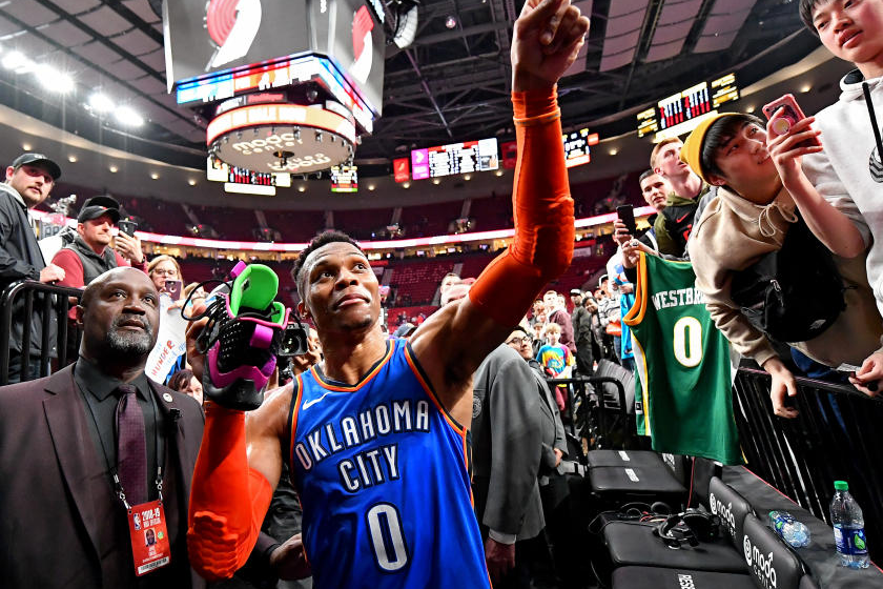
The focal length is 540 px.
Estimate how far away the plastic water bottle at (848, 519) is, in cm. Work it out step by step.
Endpoints: (840, 480), (855, 567)
Actual size ≈ 35.7 cm
Size in pixels = √((855 - 840)² + (567 - 480)²) = 88 px
Depth = focal length × actual size / size in pixels = 540 × 35.7 / 88 = 219.1 cm
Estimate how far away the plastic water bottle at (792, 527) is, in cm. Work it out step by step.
Endpoints: (768, 514), (809, 544)
Actual size ≈ 22.6 cm
Size in pixels = √((809 - 768)² + (544 - 514)²) = 51 px
Depth = focal length × actual size / size in pixels = 540 × 22.6 / 51 = 239.3 cm
